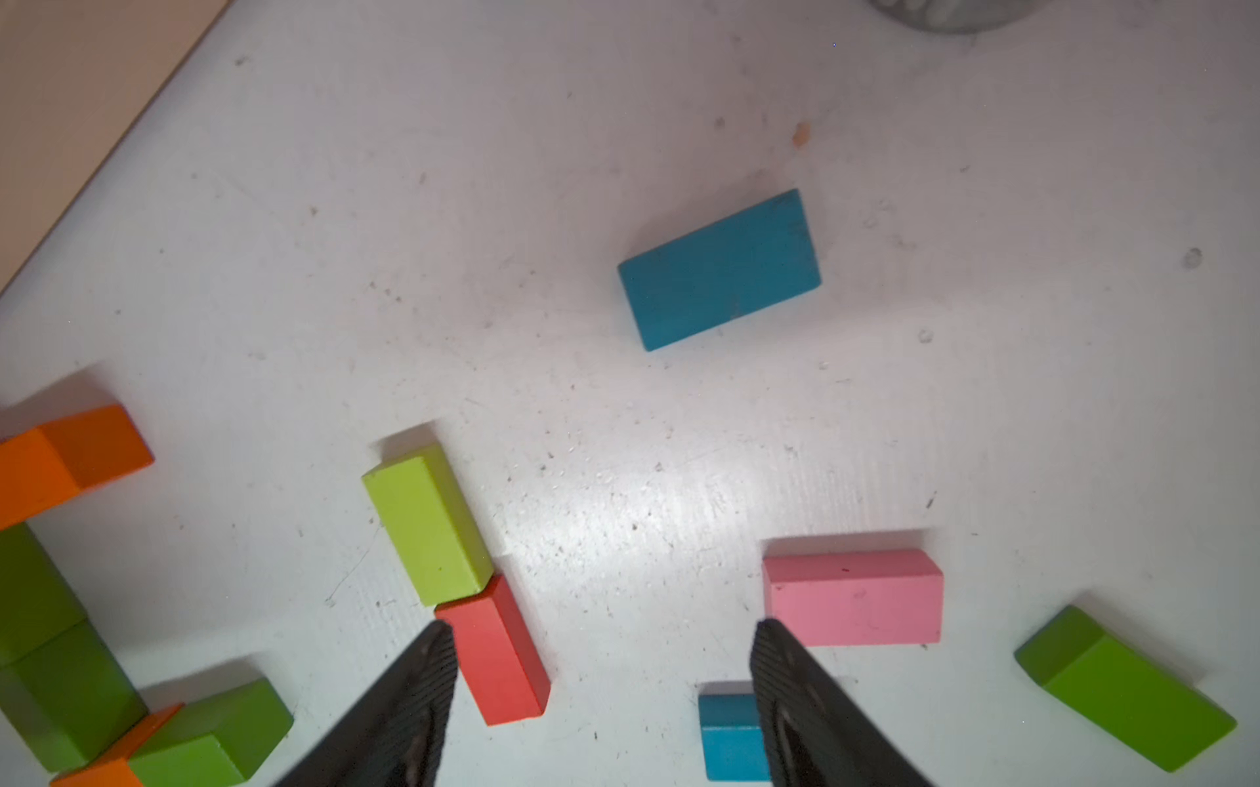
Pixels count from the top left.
| closer to viewer the red block at x=501, y=665 vs the blue block at x=741, y=263 | The blue block |
| true width of the yellow-green block at x=413, y=487 | 34 mm |
| longest extent of the blue block at x=741, y=263 | 60 mm |
| range to the yellow-green block at x=413, y=487 | 176 mm |
